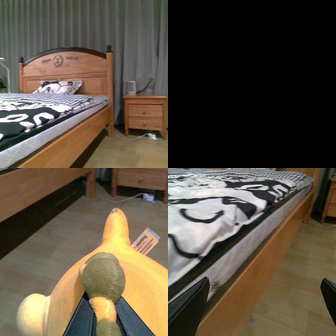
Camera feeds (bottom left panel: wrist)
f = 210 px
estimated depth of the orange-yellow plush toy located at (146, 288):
113 mm
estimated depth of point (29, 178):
952 mm
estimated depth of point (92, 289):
84 mm
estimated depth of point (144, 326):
73 mm
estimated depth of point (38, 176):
1015 mm
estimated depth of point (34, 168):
981 mm
